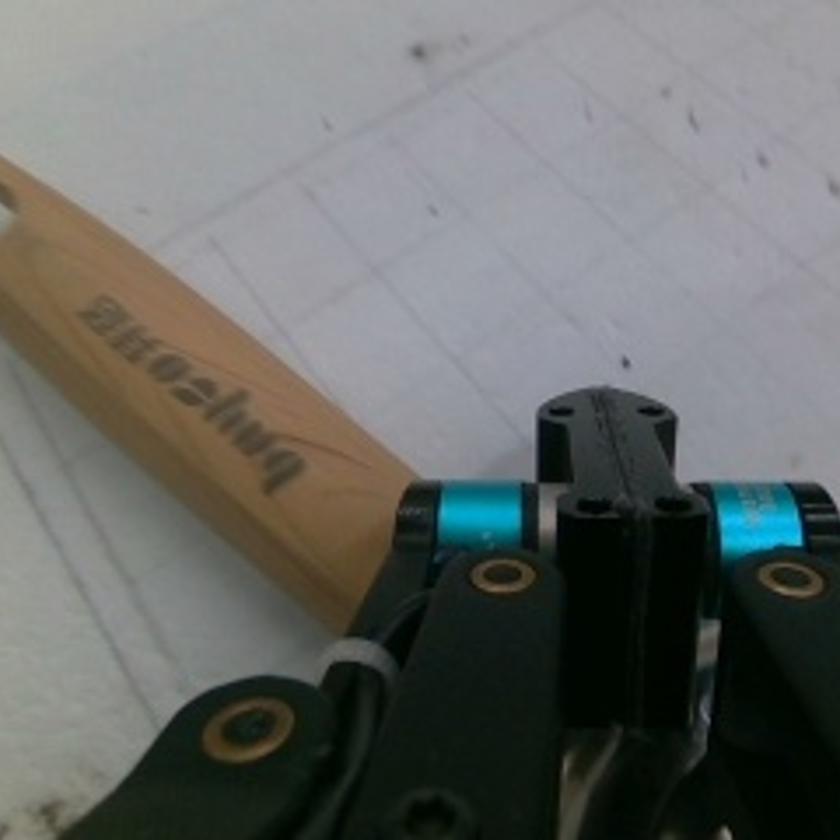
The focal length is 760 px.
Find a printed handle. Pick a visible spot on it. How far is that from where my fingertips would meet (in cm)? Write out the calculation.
Where the fingertips would meet: at (590, 470), depth ≈ 11.4 cm
Printed handle: at (159, 376), depth ≈ 10.7 cm
Forward = object depth - fingertip depth = 10.7 - 11.4 = -0.7 cm
Right of the fingertips ≈ -6.1 cm
Down from the fingertips ≈ -1.4 cm
Total distance = √(forward² + right² + down²) = √((-0.7)² + (-6.1)² + (-1.4)²) = 6.3 cm
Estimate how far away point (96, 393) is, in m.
0.110
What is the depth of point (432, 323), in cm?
13.4
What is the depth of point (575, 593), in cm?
7.8
